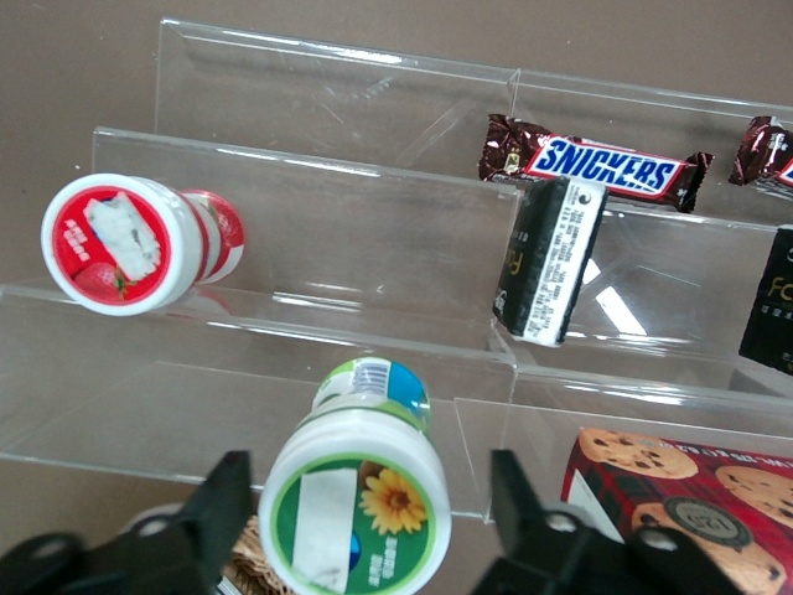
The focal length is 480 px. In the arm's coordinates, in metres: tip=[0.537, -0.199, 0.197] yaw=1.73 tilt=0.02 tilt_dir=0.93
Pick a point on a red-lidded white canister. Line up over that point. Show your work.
Red-lidded white canister: at (128, 242)
Where the gripper would land: (372, 462)
Offset right in the picture ≈ -0.092 m
Offset up in the picture ≈ 0.072 m
Picture right, in the arm's axes = (cos(yaw), sin(yaw)) = (cos(1.73), sin(1.73)) = (-0.159, 0.987)
Picture up, in the arm's axes = (-sin(yaw), cos(yaw)) = (-0.987, -0.159)
Move = offset right × picture right + offset up × picture up = -0.092 × (-0.159, 0.987) + 0.072 × (-0.987, -0.159) = (-0.056, -0.102) m
Goal = tip + move = (0.537, -0.199) + (-0.056, -0.102) = (0.481, -0.301) m
Length of the move = √((-0.056)² + (-0.102)²) = 0.116 m
Lined up already (within 0.02 m)? 0.116 ≥ 0.02, so no
